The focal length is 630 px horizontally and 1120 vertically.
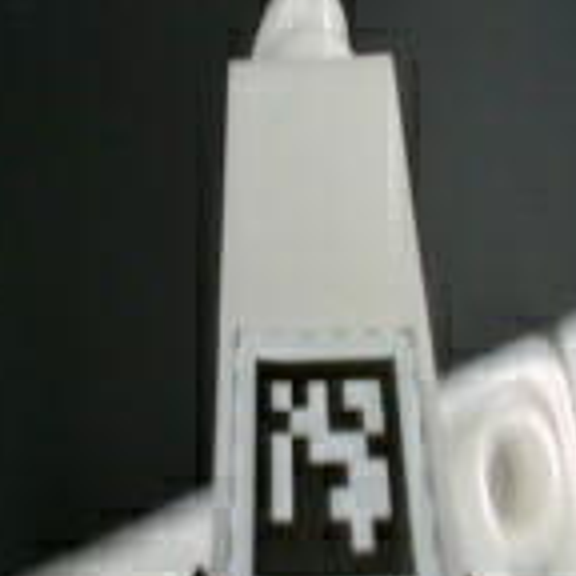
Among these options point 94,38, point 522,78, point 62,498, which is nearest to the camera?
point 62,498

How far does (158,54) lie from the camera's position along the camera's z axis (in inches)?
9.78

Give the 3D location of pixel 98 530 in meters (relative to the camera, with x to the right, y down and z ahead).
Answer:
(-0.066, 0.048, 0.221)

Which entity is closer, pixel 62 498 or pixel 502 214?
pixel 62 498

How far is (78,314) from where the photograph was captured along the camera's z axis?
23.0cm

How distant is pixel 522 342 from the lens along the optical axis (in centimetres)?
25.8

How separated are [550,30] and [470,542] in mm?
138

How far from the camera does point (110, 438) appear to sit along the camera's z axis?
22.5 centimetres

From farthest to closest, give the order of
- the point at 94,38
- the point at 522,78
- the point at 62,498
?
the point at 522,78, the point at 94,38, the point at 62,498

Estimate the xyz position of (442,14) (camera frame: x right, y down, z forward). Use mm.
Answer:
(66, -67, 273)

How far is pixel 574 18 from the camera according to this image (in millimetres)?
285

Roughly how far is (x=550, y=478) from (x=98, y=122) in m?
0.18

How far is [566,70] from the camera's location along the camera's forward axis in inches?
11.05

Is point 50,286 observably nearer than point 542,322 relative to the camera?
Yes

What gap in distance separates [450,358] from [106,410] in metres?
0.13

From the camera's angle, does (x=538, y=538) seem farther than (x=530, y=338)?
No

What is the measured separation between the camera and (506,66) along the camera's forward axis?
275 mm

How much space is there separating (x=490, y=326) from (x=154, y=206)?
0.447ft

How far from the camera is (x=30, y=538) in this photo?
0.713ft

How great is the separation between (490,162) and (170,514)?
15.4cm

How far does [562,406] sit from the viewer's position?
0.23 metres

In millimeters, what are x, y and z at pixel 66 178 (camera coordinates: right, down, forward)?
(-82, -23, 236)

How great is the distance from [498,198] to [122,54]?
156mm
